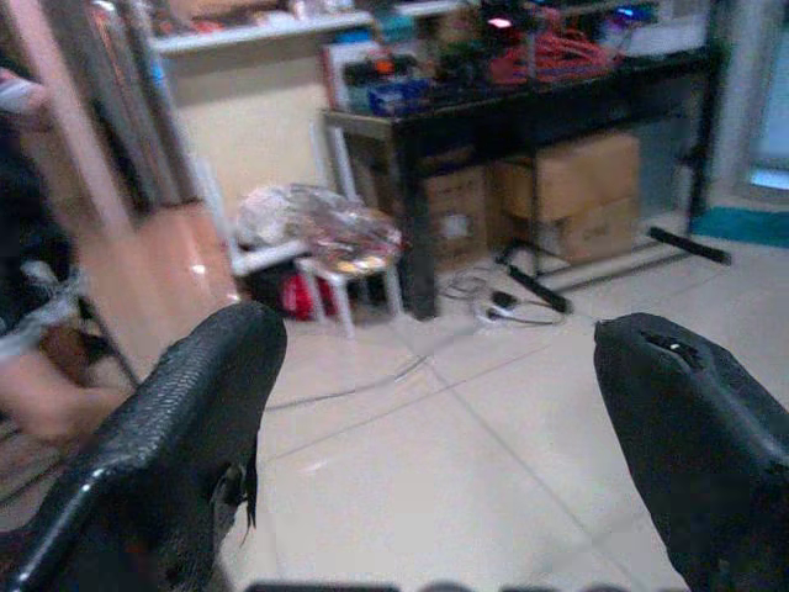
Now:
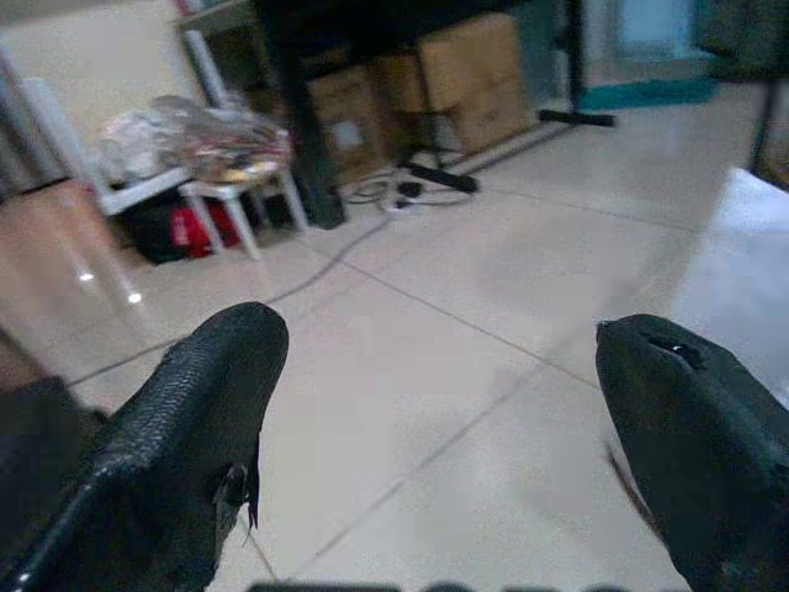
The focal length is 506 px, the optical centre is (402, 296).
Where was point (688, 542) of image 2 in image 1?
on the gripper
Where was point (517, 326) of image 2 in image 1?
[576, 489]
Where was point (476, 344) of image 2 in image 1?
[532, 499]
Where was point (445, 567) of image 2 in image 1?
out of view
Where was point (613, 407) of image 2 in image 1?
on the gripper
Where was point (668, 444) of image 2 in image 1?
on the gripper
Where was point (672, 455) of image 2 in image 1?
on the gripper
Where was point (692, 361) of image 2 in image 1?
on the gripper
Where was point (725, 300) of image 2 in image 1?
out of view
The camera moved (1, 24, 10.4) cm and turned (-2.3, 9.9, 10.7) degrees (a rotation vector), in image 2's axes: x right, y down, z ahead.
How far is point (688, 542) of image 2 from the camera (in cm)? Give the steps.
Match in image 1: it moves with the camera, so can't triangulate
Estimated depth ≈ 7.4 cm
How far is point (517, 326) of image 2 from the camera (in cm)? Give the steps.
Match in image 1: (576, 489)
Lens distortion: small
Without the rotation = (576, 489) rotated by (2.3, -9.9, -10.7) degrees = (510, 432)
Parallax in y = 432 − 326 = 106 px
Pixels from centre = 432 − 296 = 136 px
Depth = (focal length × move down − pixels from centre × move ahead) / parallax = (506 × 24 − 136 × 10.4) / 106 = (12144 − 1414.4) / 106 = 10729.6 / 106 = 101.2 cm
